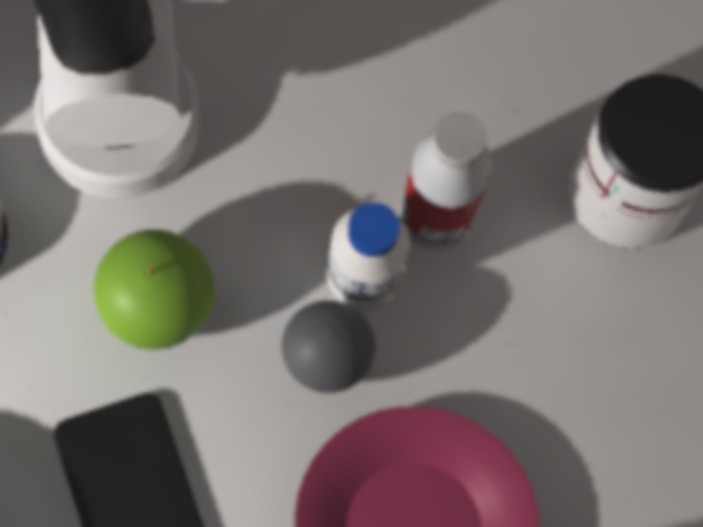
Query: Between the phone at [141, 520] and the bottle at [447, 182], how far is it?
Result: Around 272 millimetres.
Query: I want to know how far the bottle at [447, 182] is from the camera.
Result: Around 1078 millimetres.
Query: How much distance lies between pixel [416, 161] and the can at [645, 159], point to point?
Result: Around 130 millimetres.
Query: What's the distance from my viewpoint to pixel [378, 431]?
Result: Around 1127 millimetres.
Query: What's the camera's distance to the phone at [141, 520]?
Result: Around 1109 millimetres.
